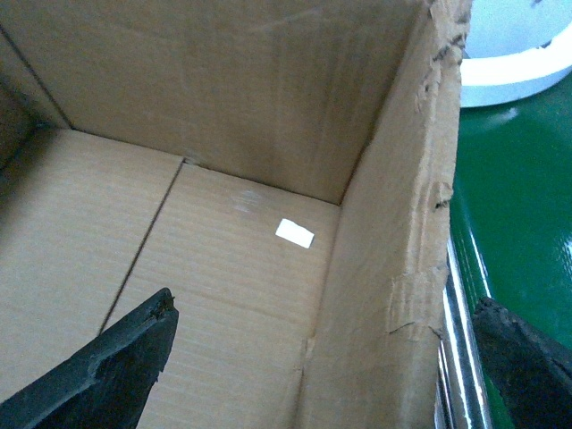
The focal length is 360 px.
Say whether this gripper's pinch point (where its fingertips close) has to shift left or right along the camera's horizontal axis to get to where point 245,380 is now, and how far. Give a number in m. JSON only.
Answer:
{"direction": "left", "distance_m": 0.041}

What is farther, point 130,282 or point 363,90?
point 130,282

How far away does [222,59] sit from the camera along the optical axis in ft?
0.704

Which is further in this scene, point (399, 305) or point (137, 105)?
point (137, 105)

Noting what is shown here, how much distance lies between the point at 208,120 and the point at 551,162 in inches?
14.16

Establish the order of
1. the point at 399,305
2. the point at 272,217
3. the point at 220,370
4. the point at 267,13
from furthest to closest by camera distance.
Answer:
the point at 272,217 > the point at 220,370 > the point at 267,13 > the point at 399,305

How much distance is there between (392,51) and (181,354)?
0.232 m

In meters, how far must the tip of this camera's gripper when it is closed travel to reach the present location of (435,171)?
0.056

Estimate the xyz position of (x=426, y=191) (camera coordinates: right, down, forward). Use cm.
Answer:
(4.2, -0.9, 11.2)

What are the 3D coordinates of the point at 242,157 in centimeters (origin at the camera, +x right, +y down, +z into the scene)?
(-4.0, -5.2, 29.6)

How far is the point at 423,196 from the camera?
111 millimetres

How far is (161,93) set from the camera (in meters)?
0.254

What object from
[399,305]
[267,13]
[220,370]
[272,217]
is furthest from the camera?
[272,217]

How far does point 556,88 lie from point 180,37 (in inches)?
17.81

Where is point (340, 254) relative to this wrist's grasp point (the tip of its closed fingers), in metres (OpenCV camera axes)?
(0.025, 0.000, 0.150)

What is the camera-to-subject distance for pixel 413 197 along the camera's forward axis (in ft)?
0.364

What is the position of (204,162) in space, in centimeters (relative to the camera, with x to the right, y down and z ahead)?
(-7.7, -5.2, 31.5)

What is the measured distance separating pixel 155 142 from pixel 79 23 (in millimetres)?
107

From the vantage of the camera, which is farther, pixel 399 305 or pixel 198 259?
pixel 198 259

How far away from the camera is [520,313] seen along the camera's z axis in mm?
303

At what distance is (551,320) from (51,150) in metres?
0.459

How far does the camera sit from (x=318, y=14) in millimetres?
178

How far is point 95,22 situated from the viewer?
0.705 ft

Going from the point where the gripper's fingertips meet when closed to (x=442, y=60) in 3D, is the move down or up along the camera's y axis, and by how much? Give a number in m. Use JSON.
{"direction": "up", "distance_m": 0.083}

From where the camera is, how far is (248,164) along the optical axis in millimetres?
301

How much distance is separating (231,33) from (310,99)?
5.8 centimetres

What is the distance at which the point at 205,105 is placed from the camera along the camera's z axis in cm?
25.4
